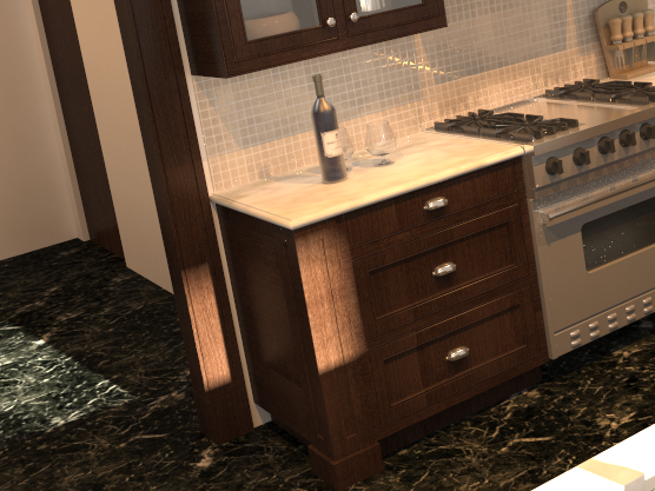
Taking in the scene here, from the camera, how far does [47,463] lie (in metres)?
4.04

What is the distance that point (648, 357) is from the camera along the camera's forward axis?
156 inches

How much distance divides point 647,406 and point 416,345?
82 centimetres

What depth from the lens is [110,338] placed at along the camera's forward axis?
5.19 metres

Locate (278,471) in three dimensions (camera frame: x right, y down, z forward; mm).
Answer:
(-163, 756, 3659)

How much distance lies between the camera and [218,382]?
3882 mm

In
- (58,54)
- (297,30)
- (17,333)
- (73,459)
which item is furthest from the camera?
(58,54)

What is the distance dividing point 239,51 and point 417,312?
1.05m

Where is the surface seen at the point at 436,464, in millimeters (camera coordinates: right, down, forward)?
(359, 709, 3513)

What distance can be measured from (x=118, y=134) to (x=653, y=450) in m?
4.54

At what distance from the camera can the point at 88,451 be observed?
160 inches

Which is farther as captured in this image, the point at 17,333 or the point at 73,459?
the point at 17,333

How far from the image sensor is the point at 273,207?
11.1 ft

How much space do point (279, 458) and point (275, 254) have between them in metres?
0.77

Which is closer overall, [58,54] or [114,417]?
[114,417]

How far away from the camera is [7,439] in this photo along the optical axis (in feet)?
14.1

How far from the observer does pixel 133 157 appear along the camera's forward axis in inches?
221

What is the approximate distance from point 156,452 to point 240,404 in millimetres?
353

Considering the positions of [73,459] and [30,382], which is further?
[30,382]

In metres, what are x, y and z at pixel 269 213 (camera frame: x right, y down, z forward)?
(-0.19, -0.10, 3.35)

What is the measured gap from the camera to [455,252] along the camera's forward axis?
3.57 metres

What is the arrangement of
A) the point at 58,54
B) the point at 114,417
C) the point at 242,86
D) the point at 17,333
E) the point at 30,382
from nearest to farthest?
the point at 242,86, the point at 114,417, the point at 30,382, the point at 17,333, the point at 58,54

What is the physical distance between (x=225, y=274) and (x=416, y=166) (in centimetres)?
81
